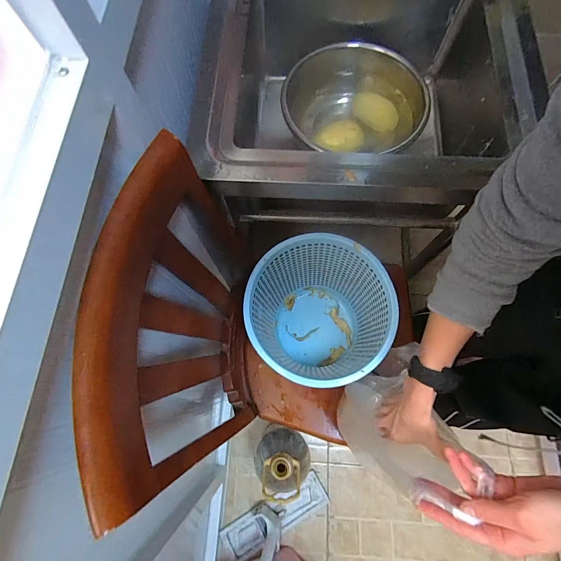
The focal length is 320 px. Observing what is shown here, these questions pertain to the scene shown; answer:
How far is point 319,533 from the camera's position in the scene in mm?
1008

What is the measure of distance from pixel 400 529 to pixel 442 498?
904 millimetres

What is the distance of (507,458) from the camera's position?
1.05 metres

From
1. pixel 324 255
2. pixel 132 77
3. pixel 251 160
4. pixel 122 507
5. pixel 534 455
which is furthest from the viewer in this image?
pixel 534 455

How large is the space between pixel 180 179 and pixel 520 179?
377mm

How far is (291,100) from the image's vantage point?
747 mm

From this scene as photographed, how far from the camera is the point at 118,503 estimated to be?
0.28 metres

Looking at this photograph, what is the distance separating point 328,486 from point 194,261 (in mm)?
936

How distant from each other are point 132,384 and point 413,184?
0.49 metres

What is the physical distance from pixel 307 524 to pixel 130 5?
156.2 cm

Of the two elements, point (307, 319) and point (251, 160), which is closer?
point (251, 160)

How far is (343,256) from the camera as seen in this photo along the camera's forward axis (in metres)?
0.63

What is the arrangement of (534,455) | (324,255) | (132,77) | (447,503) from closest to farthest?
(447,503), (324,255), (132,77), (534,455)

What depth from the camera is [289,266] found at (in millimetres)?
657

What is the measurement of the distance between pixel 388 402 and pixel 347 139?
55.7 cm

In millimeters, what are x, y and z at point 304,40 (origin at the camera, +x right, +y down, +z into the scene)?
(57, -570, 751)

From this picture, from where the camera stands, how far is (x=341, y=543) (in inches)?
39.62

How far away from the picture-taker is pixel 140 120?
2.606 feet

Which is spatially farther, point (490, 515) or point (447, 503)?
point (447, 503)

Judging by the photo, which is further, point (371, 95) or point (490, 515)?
point (371, 95)

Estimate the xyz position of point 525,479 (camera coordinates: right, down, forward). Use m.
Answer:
(0.245, 0.199, 0.317)

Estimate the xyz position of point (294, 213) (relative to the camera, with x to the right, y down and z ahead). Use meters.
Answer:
(0.031, -0.154, 0.727)

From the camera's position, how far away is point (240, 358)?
730 millimetres
